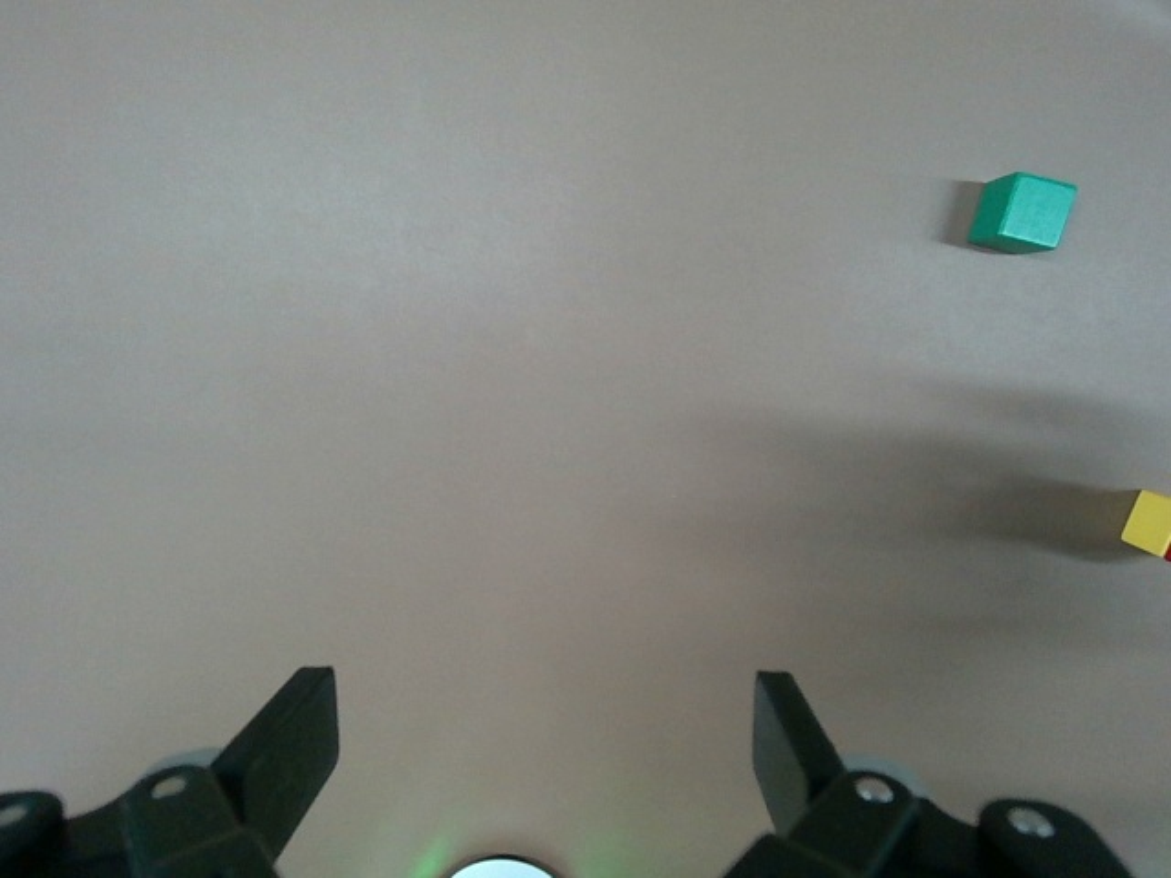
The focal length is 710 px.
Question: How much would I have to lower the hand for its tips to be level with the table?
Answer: 47.6 centimeters

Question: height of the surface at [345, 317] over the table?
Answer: 0.0 centimeters

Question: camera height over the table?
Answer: 62.5 centimeters

